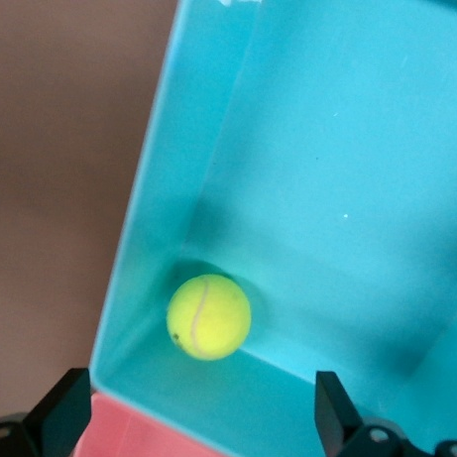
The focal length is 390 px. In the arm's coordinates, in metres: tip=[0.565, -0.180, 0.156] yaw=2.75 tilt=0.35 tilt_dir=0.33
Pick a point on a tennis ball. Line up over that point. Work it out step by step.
Tennis ball: at (207, 311)
Spot straight below the gripper: (267, 249)
Gap right in the picture ≈ -0.033 m
Gap up in the picture ≈ -0.030 m
Picture right, in the arm's axes = (cos(yaw), sin(yaw)) = (cos(2.75), sin(2.75)) = (-0.924, 0.382)
Picture up, in the arm's axes = (-sin(yaw), cos(yaw)) = (-0.382, -0.924)
Move = gap right × picture right + gap up × picture up = -0.033 × (-0.924, 0.382) + (-0.030) × (-0.382, -0.924) = (0.042, 0.015) m
Target = tip + move = (0.565, -0.180) + (0.042, 0.015) = (0.607, -0.165) m
Distance to move = √(0.042² + 0.015²) = 0.045 m
Lined up before moving (within 0.02 m)? 0.045 ≥ 0.02, so no
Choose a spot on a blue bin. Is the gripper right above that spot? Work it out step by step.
Blue bin: at (344, 158)
Spot straight below the gripper: (267, 249)
Gap right in the picture ≈ 0.054 m
Gap up in the picture ≈ 0.074 m
Picture right, in the arm's axes = (cos(yaw), sin(yaw)) = (cos(2.75), sin(2.75)) = (-0.924, 0.382)
Picture up, in the arm's axes = (-sin(yaw), cos(yaw)) = (-0.382, -0.924)
Move = gap right × picture right + gap up × picture up = 0.054 × (-0.924, 0.382) + 0.074 × (-0.382, -0.924) = (-0.078, -0.048) m
Target = tip + move = (0.565, -0.180) + (-0.078, -0.048) = (0.487, -0.228) m
Distance to move = √((-0.078)² + (-0.048)²) = 0.092 m
Lined up (within 0.02 m)? 0.092 ≥ 0.02, so no
